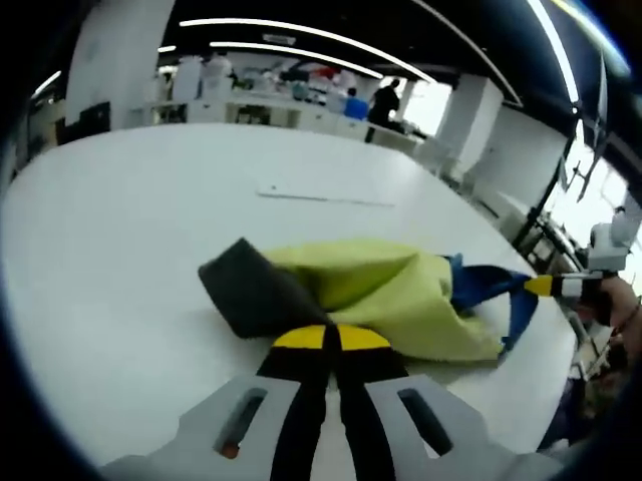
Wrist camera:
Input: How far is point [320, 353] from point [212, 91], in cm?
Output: ~230.5 cm
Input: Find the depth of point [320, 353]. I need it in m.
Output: ~0.080 m
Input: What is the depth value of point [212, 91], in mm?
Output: ~1484 mm
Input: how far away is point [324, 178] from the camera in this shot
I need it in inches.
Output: ~18.6 in
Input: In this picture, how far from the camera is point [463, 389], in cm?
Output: ~15.1 cm
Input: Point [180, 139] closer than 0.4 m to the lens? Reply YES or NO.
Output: NO
